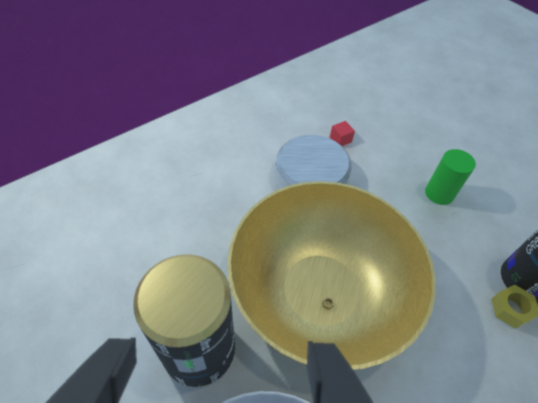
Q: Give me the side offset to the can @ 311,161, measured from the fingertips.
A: right by 72 millimetres
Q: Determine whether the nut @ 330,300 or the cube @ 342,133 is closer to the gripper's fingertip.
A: the nut
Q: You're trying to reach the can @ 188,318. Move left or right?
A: left
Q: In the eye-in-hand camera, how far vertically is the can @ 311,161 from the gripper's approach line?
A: up by 11 millimetres
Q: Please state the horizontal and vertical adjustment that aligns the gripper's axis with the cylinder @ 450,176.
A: right by 214 millimetres, up by 1 millimetre
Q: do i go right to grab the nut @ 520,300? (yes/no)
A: yes
